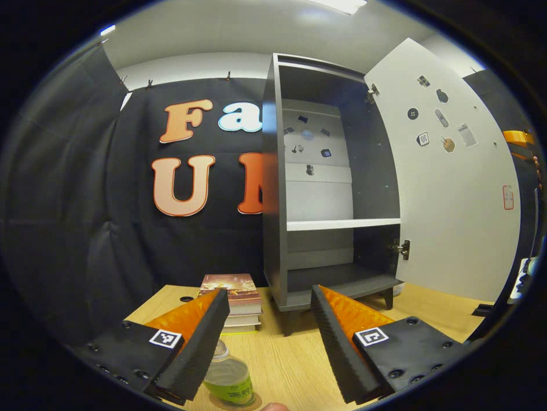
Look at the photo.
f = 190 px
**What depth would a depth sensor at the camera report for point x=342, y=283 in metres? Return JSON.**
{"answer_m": 0.448}

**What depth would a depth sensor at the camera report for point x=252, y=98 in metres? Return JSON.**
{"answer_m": 0.859}

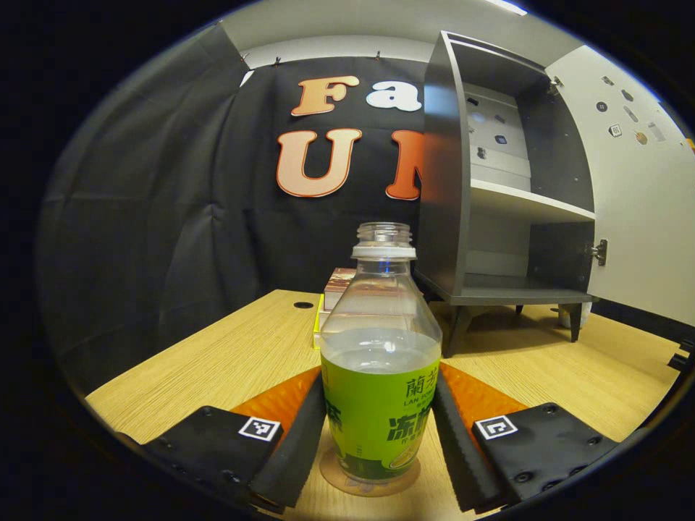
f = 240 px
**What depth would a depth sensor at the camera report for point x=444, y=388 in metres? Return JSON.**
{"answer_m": 0.098}

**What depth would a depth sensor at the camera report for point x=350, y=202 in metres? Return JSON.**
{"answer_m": 0.768}

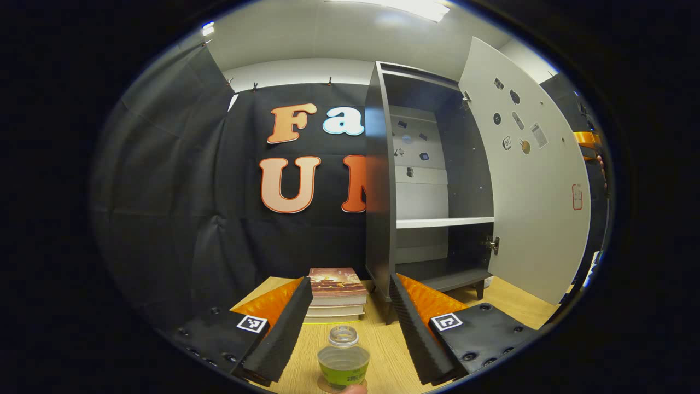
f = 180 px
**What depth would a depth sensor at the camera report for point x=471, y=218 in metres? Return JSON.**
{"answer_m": 0.381}

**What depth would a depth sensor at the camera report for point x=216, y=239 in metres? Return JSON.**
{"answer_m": 0.657}

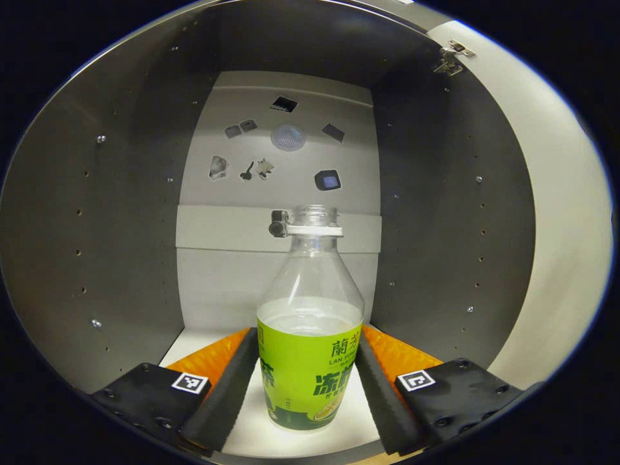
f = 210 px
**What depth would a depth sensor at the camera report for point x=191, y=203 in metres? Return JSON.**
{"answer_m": 0.267}

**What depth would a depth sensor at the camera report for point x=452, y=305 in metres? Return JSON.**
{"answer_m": 0.172}

